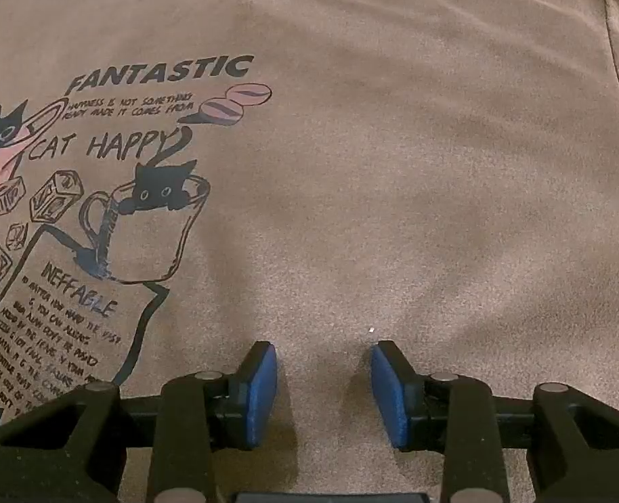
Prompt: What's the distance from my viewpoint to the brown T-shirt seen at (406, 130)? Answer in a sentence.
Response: The z-distance from the camera to the brown T-shirt seen at (406, 130) is 19.6 cm.

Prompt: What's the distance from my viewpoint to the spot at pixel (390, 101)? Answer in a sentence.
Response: The z-distance from the camera to the spot at pixel (390, 101) is 20.5 cm.

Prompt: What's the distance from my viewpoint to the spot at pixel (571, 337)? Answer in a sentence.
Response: The z-distance from the camera to the spot at pixel (571, 337) is 14.3 cm.

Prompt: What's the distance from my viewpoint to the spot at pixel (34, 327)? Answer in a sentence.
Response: The z-distance from the camera to the spot at pixel (34, 327) is 17.9 cm.

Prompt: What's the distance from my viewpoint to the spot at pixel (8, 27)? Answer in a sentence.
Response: The z-distance from the camera to the spot at pixel (8, 27) is 31.3 cm.

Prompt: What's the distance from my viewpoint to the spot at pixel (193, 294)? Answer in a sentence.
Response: The z-distance from the camera to the spot at pixel (193, 294) is 17.4 cm.

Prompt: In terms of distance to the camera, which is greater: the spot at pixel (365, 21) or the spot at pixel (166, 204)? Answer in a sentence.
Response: For the spot at pixel (365, 21) versus the spot at pixel (166, 204), the deeper object is the spot at pixel (365, 21).

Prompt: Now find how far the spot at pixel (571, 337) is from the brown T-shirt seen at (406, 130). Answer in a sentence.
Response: The estimated distance from the spot at pixel (571, 337) to the brown T-shirt seen at (406, 130) is 10.5 cm.

